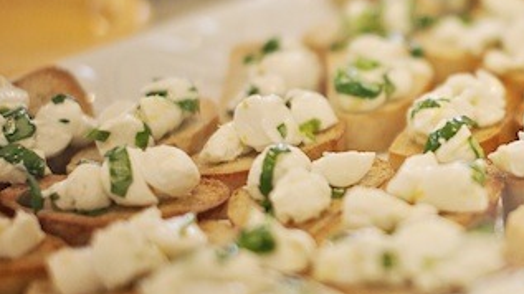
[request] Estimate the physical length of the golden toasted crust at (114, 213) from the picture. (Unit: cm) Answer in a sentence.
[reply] At full length, the golden toasted crust at (114, 213) measures close to 6.2cm.
